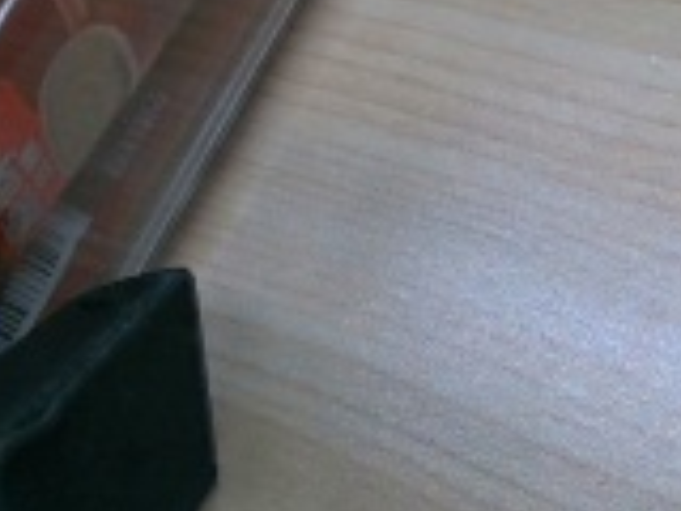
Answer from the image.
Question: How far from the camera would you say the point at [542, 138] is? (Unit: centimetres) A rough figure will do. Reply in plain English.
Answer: From the viewpoint of this photo, the point at [542, 138] is 12 cm away.

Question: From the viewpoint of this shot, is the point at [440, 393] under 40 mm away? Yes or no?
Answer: No

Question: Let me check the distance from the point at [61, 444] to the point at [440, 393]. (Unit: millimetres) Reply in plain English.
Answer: Taking depth into account, the point at [61, 444] and the point at [440, 393] are 48 mm apart.

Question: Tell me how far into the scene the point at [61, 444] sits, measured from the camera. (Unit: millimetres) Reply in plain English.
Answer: Looking through the camera, the point at [61, 444] is about 70 mm away.

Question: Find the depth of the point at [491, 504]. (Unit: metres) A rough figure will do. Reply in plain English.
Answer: The camera is separated from the point at [491, 504] by 0.10 m.

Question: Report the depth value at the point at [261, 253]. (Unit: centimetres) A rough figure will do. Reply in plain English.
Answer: From the viewpoint of this photo, the point at [261, 253] is 12 cm away.

